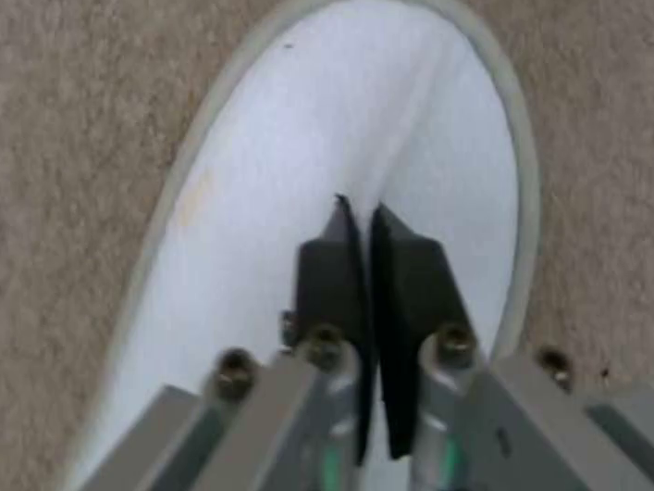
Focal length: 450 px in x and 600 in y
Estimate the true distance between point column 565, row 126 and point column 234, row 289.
about 11.0 cm
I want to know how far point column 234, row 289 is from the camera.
about 14.9 cm
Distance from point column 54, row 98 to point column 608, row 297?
about 18.2 cm
